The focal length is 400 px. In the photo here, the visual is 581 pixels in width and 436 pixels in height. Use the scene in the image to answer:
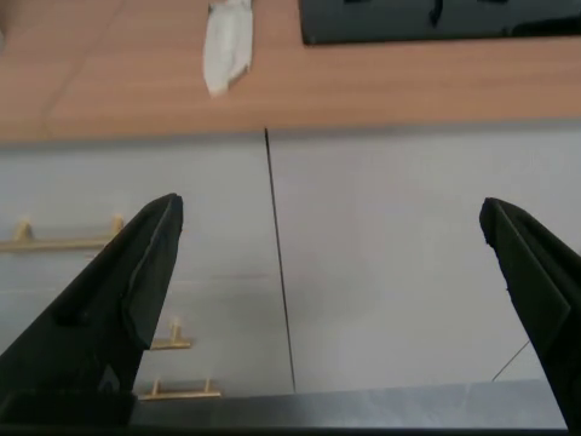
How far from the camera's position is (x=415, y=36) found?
1.180ft

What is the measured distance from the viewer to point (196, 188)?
1.256 ft

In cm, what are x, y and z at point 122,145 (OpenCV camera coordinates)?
(-13.9, -6.0, 33.3)

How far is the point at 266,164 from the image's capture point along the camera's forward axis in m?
0.362

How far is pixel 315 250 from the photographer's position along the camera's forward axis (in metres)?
0.477

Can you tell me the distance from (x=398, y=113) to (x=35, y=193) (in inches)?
13.14

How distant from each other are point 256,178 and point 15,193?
0.223 m

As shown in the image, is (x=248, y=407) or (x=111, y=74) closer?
(x=111, y=74)

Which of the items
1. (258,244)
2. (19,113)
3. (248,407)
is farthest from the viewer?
(248,407)

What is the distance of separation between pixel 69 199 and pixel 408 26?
1.194 ft

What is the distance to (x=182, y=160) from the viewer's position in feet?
1.154

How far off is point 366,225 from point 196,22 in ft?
0.891

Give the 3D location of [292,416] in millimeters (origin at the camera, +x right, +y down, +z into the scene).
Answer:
(4, 438, 874)

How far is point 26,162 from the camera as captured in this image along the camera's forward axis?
34.3 cm

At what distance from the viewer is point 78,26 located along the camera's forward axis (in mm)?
383

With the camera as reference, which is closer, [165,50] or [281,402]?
[165,50]

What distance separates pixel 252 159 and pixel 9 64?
0.214m

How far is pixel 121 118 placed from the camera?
0.970 ft

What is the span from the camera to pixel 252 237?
1.494 ft

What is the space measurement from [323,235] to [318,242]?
0.015 meters

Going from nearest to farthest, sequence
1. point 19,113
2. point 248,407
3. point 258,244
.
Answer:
point 19,113
point 258,244
point 248,407

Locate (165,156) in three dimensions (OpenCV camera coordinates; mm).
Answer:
(-109, -53, 346)

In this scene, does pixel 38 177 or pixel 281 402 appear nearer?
pixel 38 177
